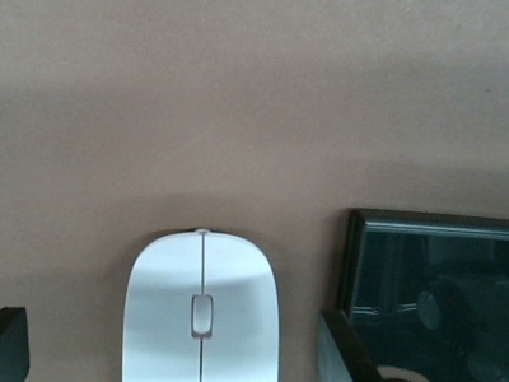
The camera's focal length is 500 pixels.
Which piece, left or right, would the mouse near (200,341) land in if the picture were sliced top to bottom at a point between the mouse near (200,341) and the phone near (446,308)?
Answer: left
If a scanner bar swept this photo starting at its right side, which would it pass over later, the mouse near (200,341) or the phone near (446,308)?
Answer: the mouse
